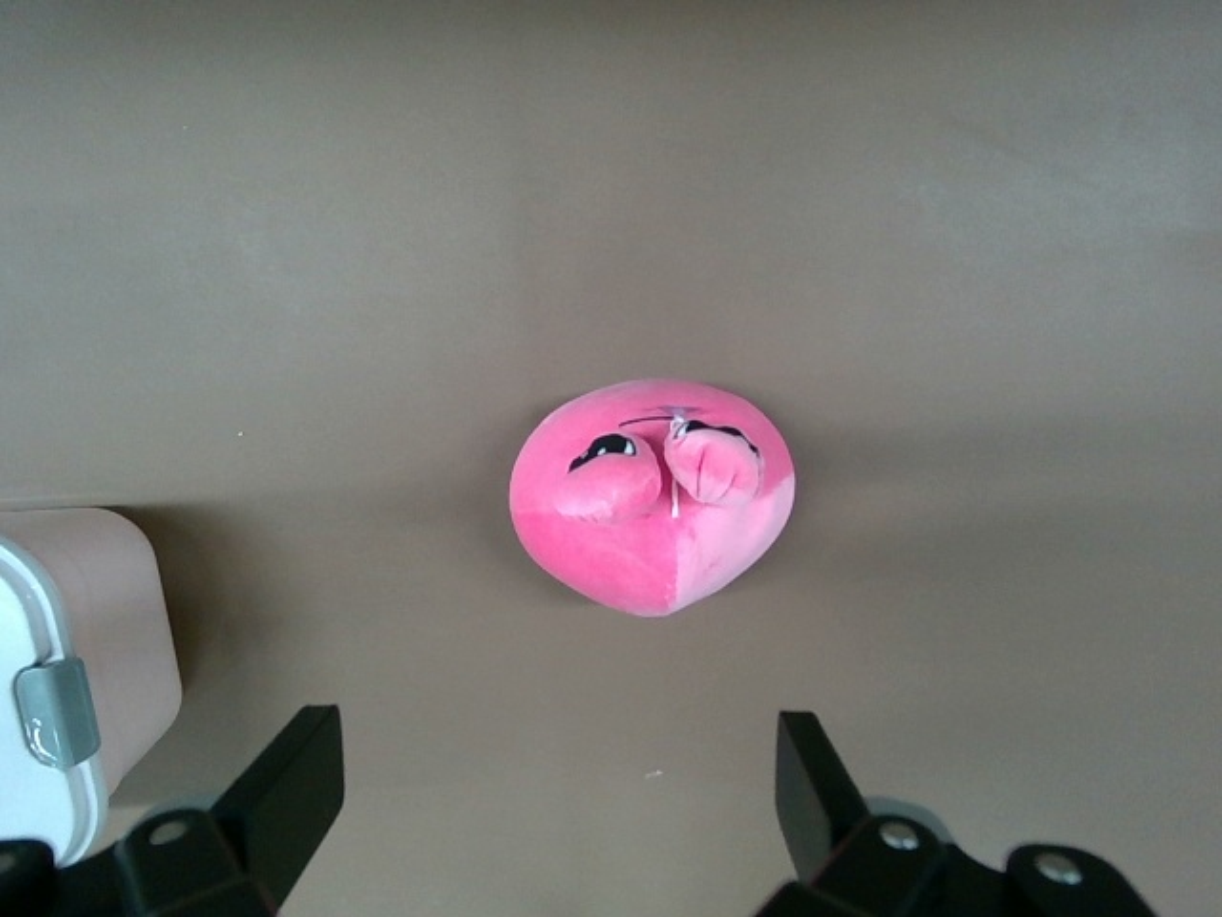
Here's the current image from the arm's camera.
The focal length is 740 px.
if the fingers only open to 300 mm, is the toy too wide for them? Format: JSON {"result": false}
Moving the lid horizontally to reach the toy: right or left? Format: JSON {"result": "right"}
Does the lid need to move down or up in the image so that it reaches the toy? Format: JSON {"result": "up"}
